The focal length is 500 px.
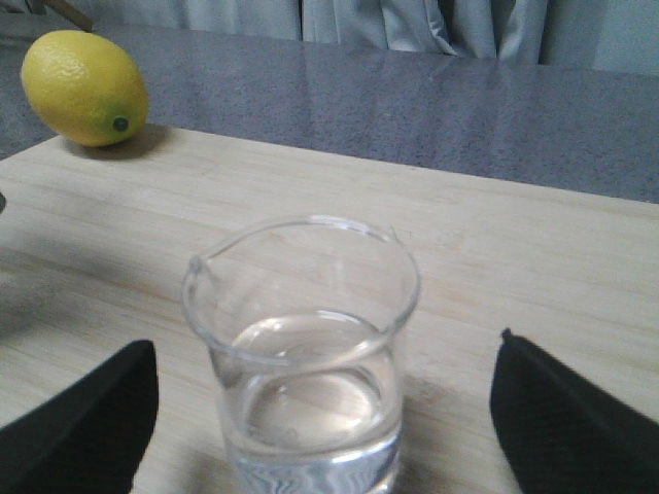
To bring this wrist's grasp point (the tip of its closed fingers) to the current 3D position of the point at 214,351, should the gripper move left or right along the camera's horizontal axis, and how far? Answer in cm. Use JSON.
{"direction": "left", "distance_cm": 3.5}

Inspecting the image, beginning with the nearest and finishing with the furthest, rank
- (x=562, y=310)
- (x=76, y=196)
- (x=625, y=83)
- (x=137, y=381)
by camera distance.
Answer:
1. (x=137, y=381)
2. (x=562, y=310)
3. (x=76, y=196)
4. (x=625, y=83)

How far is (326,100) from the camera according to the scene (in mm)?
445

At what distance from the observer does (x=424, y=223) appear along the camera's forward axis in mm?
232

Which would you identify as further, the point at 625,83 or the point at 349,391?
the point at 625,83

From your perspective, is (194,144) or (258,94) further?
(258,94)

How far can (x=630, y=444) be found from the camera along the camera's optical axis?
74 millimetres

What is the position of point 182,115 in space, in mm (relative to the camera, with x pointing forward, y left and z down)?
(418, 124, -99)

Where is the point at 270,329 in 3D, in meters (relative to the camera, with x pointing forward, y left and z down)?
(0.175, 0.022, 0.033)

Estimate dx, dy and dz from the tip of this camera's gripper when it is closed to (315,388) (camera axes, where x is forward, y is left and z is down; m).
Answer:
(0.018, 0.005, 0.009)

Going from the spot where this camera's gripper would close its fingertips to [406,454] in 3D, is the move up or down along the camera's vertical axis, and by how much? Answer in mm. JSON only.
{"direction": "down", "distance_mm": 25}

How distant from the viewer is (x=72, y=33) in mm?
303

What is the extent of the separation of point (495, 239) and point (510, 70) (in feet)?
1.133

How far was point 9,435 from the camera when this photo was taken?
0.248ft

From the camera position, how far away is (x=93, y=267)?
0.210 m

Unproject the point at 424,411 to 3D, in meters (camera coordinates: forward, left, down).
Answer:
(0.145, -0.026, 0.050)

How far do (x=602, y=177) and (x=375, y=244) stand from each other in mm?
173

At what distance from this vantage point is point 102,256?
0.217 metres

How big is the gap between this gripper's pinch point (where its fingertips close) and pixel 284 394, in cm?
2.4

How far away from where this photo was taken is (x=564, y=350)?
0.163m

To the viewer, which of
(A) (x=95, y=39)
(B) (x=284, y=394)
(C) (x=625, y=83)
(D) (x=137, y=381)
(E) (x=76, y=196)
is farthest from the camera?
(C) (x=625, y=83)

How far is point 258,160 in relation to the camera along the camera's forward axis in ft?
0.978

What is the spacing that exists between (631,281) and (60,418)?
0.192 meters

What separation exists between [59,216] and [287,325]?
5.64 inches

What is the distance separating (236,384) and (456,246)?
0.385ft

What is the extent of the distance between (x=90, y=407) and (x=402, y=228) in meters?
0.164

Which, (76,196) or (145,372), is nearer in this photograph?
(145,372)
